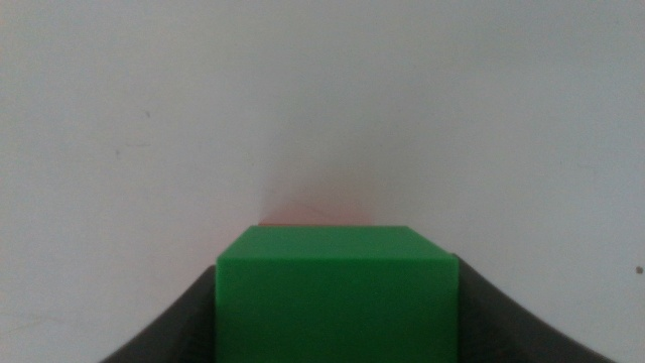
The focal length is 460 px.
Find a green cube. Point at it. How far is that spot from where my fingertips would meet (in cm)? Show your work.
Where the fingertips would meet: at (341, 293), depth ≈ 11.9 cm
Green cube: at (337, 293), depth ≈ 10.6 cm
Forward = object depth − fingertip depth = 10.6 − 11.9 = -1.3 cm
Right of the fingertips ≈ -0.1 cm
Down from the fingertips ≈ -0.3 cm
Straight-line distance = √(forward² + right² + down²) = √((-1.3)² + (-0.1)² + (-0.3)²) = 1.3 cm
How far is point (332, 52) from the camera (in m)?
0.189
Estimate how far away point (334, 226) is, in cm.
18.9
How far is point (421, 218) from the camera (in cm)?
19.3
